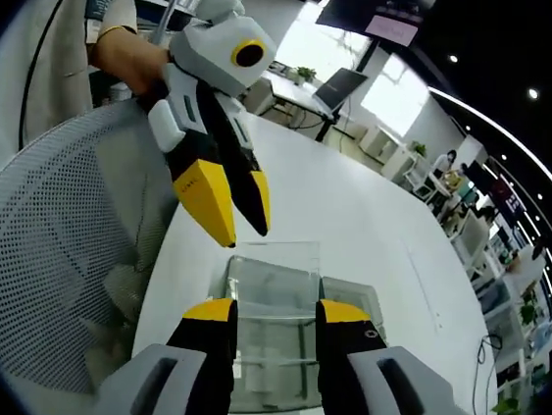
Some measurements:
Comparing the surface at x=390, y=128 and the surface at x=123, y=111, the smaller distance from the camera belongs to the surface at x=123, y=111.
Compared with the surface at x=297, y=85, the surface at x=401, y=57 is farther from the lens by 0.79 meters.
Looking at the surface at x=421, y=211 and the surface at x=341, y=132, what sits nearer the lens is the surface at x=421, y=211.
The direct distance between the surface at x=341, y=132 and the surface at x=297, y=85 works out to 2.39 meters.
